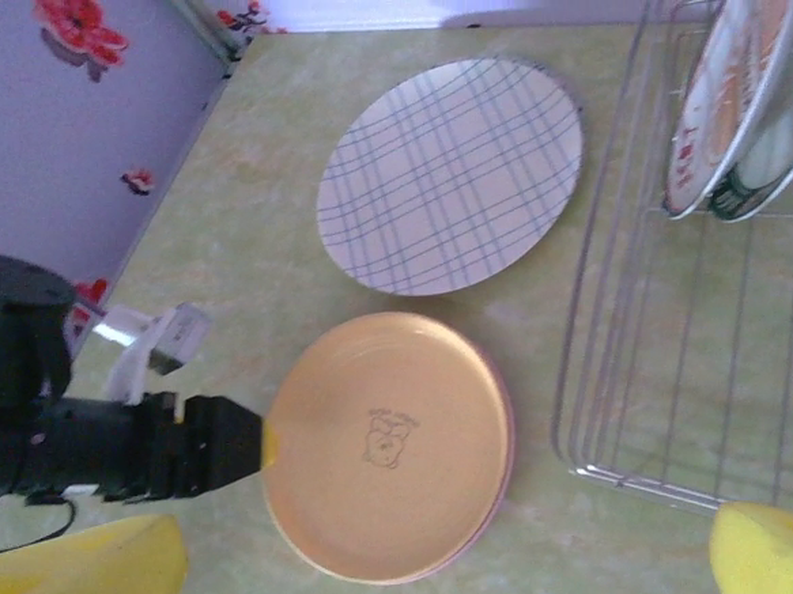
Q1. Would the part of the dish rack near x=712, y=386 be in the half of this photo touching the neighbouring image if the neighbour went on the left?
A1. no

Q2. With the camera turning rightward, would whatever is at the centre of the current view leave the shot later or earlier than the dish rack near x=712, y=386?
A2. earlier

